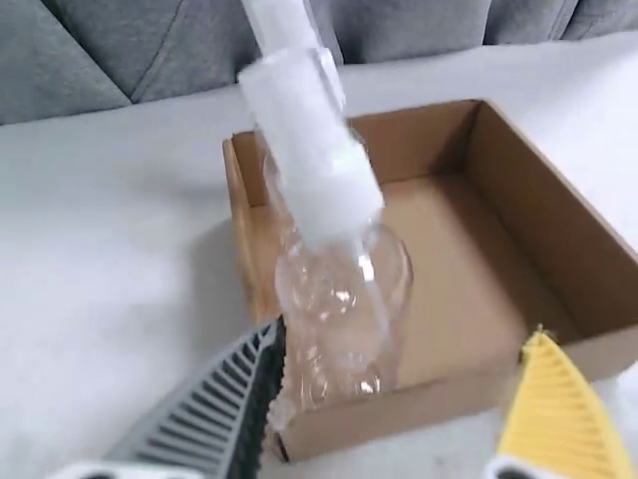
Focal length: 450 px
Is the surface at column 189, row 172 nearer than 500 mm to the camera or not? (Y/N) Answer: Y
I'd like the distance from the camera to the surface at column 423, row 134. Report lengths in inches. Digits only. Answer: 11.3
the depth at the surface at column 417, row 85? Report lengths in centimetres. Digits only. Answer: 39.7
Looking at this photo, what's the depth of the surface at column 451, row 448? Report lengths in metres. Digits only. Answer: 0.182
